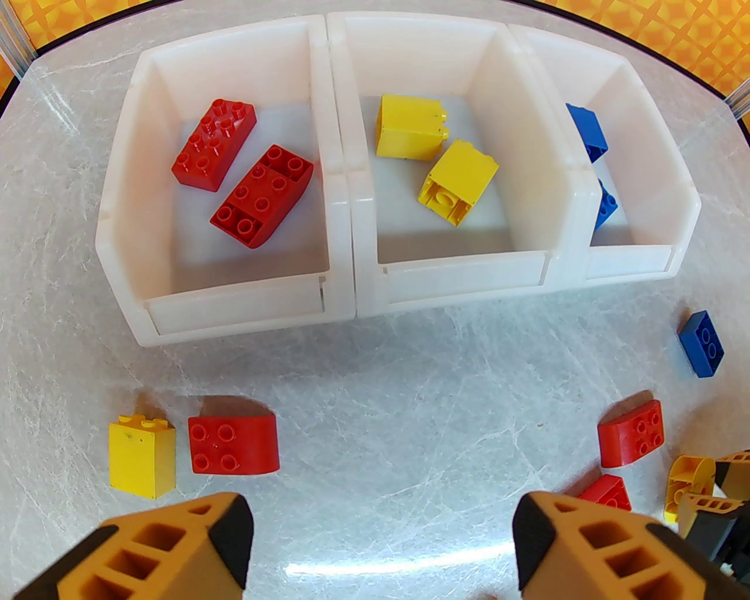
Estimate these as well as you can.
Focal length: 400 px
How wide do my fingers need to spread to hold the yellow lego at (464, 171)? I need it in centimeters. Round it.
Roughly 3 centimeters

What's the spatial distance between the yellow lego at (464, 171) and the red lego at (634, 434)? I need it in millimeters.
Roughly 205 millimeters

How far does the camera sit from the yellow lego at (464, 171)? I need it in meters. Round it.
Roughly 0.21 meters

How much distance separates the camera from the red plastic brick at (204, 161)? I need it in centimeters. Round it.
Roughly 22 centimeters

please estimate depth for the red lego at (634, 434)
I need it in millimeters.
Roughly 211 millimeters

